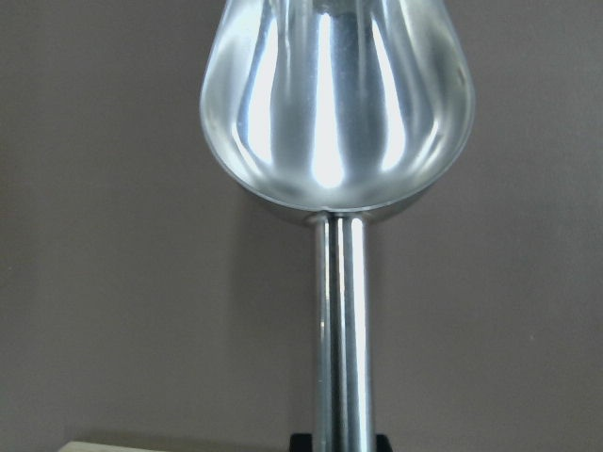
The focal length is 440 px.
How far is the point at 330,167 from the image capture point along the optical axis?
0.477 ft

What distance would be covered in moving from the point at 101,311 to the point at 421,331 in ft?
0.71

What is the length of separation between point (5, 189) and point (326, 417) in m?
0.30

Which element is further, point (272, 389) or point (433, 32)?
point (272, 389)

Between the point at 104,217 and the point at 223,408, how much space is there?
0.15m

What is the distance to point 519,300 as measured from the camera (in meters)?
0.27

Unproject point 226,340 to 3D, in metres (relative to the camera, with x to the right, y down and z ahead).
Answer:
(-0.051, 0.077, 0.290)

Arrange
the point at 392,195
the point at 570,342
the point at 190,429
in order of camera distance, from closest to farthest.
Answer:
the point at 392,195
the point at 570,342
the point at 190,429

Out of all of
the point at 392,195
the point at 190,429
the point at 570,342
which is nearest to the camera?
the point at 392,195

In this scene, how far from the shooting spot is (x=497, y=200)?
0.880 ft

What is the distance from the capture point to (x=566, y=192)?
26.3cm

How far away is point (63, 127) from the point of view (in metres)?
0.30

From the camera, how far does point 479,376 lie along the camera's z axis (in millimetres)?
270

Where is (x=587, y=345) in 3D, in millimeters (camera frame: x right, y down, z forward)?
(172, 73, 262)

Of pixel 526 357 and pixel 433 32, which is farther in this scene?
pixel 526 357

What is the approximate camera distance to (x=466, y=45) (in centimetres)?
27.0

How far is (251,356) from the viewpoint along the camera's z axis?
288 millimetres

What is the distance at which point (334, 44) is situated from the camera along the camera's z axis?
6.06 inches

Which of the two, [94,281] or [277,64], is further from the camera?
[94,281]

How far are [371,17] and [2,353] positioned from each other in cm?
33.0

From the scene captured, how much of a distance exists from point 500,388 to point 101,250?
0.28 metres

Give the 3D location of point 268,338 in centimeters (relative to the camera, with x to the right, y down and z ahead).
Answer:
(-2.3, 7.5, 28.6)

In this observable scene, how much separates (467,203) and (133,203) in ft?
0.72
